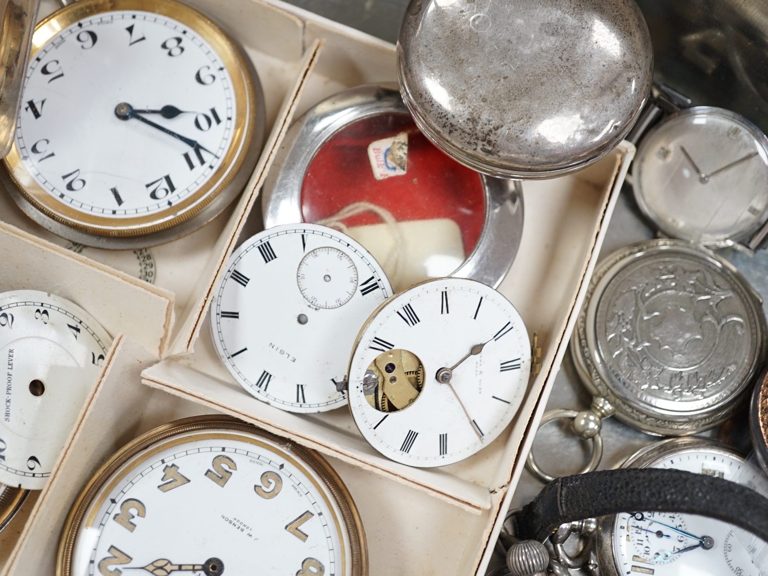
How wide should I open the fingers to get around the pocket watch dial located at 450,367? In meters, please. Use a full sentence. Side to side, the width of the pocket watch dial located at 450,367 is about 0.042 meters.
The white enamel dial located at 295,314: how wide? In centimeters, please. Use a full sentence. Side to side, the width of the white enamel dial located at 295,314 is about 4.0 centimeters.
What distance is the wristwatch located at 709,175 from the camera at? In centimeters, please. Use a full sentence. The wristwatch located at 709,175 sits 26.2 centimeters from the camera.
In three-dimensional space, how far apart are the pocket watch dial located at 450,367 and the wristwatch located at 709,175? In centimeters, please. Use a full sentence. Taking depth into account, the pocket watch dial located at 450,367 and the wristwatch located at 709,175 are 8.3 centimeters apart.
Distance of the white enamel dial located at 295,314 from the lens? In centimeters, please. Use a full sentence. The white enamel dial located at 295,314 lies at roughly 23.8 centimeters from the camera.
